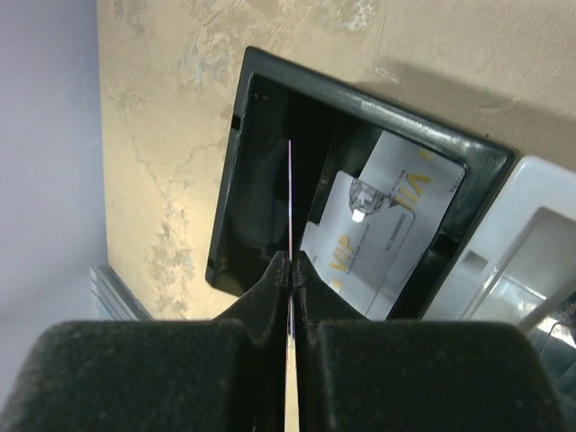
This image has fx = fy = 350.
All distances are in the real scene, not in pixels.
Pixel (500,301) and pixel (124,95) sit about 43.7 cm from each other.
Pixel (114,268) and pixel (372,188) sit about 51.6 cm from each other.
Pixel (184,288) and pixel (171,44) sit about 26.4 cm from each other.
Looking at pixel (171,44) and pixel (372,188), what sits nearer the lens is pixel (372,188).
